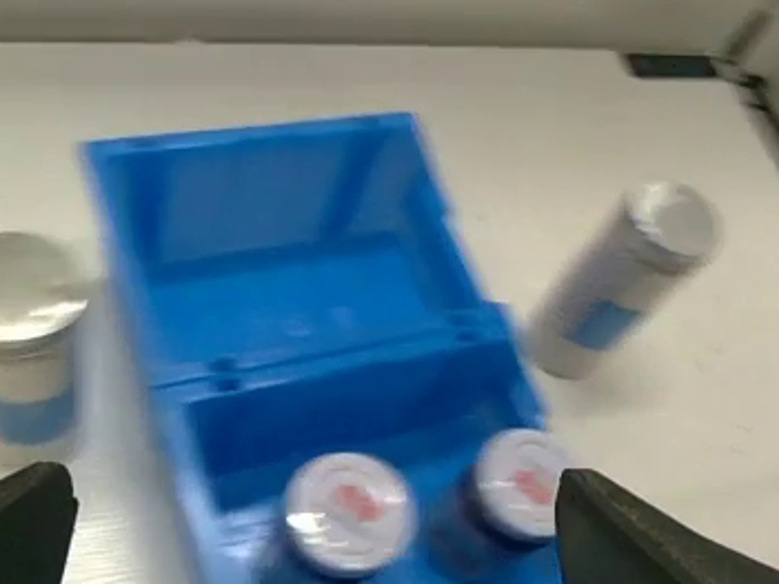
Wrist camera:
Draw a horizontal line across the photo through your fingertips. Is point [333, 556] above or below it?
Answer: Below.
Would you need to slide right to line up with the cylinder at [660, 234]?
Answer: Yes.
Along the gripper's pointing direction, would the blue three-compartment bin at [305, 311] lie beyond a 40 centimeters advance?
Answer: No.
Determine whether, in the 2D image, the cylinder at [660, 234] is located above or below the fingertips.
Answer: Above.
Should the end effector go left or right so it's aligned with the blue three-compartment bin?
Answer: left
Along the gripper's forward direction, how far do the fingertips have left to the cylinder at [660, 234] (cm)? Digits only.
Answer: 30.0
